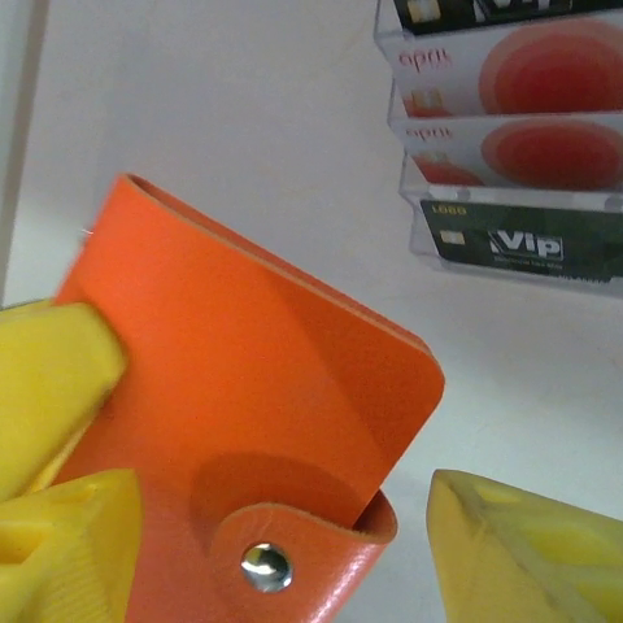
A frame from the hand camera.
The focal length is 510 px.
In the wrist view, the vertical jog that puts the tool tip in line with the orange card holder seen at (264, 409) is 1.5 centimetres up.
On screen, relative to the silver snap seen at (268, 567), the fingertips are higher.
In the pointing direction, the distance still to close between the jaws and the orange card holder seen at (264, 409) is 0.6 centimetres.
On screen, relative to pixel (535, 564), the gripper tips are higher.
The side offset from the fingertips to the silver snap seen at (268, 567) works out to 0.3 centimetres to the left.
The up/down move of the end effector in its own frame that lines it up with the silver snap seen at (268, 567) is 1.4 centimetres down.
